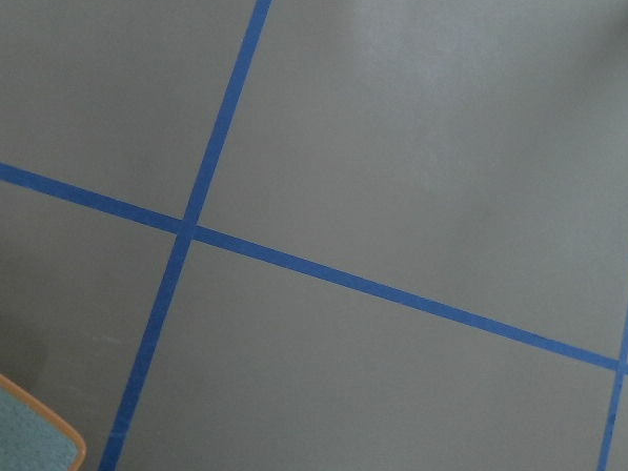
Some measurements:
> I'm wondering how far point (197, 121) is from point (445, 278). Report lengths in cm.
22.2 centimeters
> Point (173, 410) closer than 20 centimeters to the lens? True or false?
false
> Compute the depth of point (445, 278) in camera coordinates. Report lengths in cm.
38.8 centimeters
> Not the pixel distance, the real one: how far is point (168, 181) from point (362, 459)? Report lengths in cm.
24.3 centimeters
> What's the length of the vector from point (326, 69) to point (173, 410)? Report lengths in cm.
26.3 centimeters
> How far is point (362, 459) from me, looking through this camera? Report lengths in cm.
35.8 centimeters
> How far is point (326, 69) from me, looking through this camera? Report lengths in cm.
36.6 centimeters
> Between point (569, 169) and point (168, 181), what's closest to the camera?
point (168, 181)
